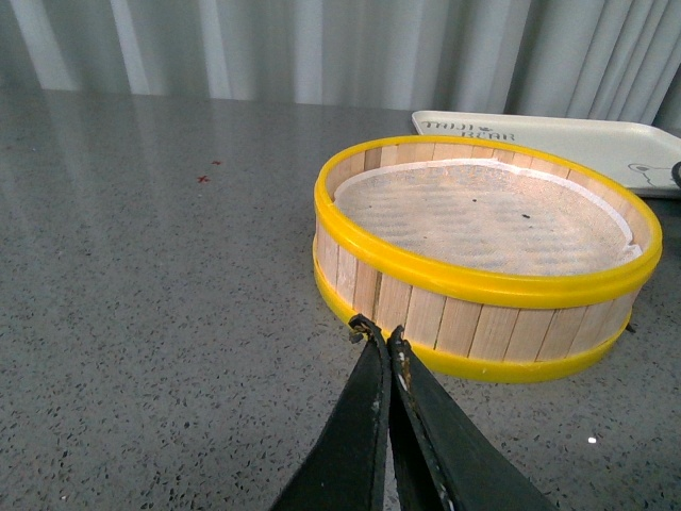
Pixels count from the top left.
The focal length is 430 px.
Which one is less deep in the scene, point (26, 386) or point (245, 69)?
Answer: Point (26, 386) sits closer.
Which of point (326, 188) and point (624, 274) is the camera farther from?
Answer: That would be point (326, 188).
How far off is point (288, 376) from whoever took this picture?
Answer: It's 22.5 cm away.
